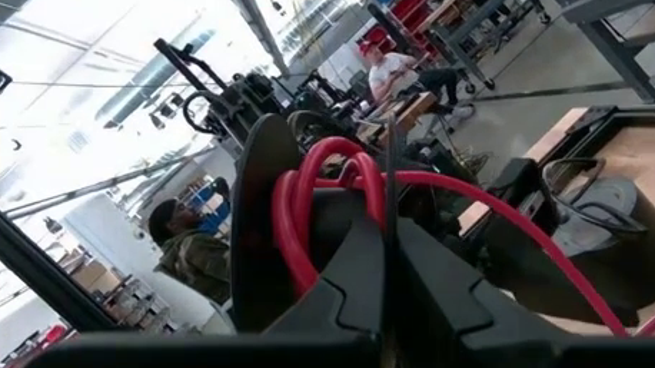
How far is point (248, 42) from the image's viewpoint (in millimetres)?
5179

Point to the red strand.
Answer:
[303,202]

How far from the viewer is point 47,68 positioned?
12.782ft

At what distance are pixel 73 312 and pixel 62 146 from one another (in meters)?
4.82

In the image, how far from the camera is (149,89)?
5.16 meters

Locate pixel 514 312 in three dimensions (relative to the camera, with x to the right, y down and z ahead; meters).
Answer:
(0.026, 0.018, 0.064)

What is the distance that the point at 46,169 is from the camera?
467.3cm

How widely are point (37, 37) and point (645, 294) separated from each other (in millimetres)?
4230

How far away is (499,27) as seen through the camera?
494.4 centimetres

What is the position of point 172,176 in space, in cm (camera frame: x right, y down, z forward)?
(-173.7, -8.5, 526.3)

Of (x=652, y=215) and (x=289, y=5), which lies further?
(x=289, y=5)

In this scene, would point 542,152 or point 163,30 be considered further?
point 163,30

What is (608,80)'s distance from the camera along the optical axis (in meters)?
2.75

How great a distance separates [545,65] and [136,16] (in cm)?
369.0

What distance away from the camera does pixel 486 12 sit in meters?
4.57

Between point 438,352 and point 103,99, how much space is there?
5.46m

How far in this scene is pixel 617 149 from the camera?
601 mm

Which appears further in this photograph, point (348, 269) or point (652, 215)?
point (652, 215)
